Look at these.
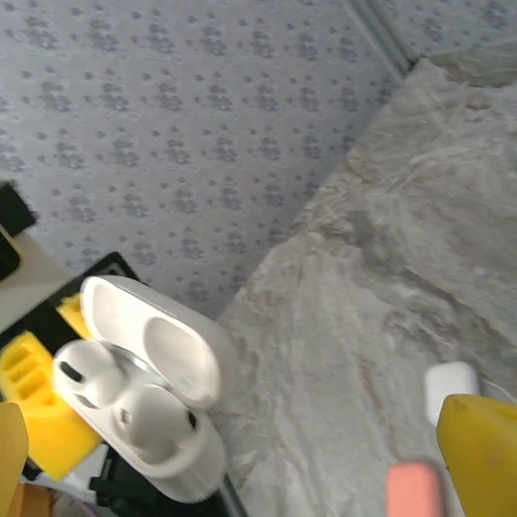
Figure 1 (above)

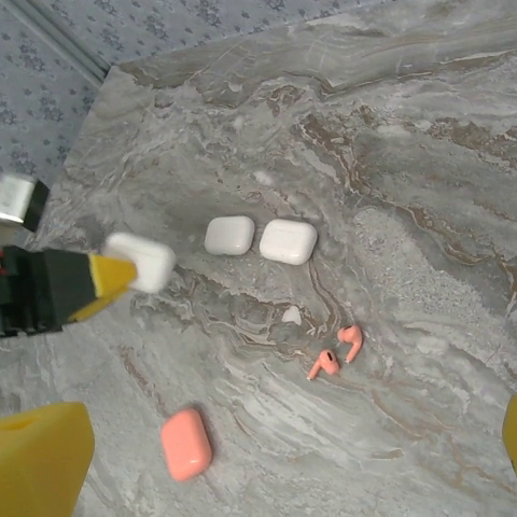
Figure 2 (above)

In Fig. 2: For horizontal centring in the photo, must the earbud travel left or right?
Left
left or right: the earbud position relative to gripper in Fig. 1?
Left
